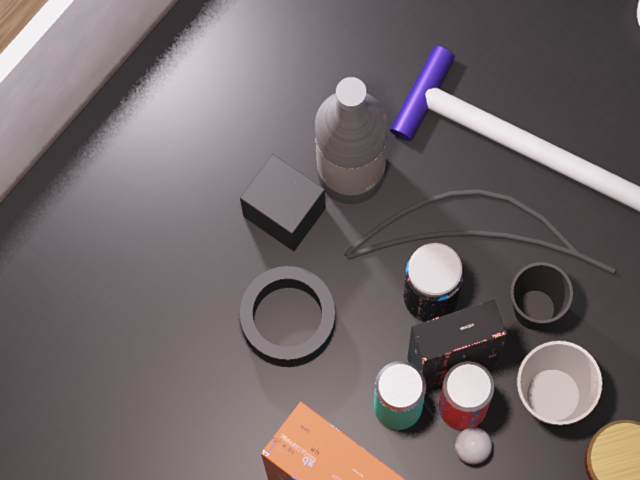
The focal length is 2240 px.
Q: Give me the direct distance from the ball at (473, 445) to the box at (283, 202). In feet, please.
A: Approximately 1.1 feet
Q: The roll of tape: how wide? In feet, please.
A: Approximately 0.3 feet
Q: distance camera the box at (283, 202)
In feet, please.
A: Approximately 8.0 feet
Q: Is the ball's width bigger than 0.2 feet? Write 1 for yes and 0 for no.
A: 0
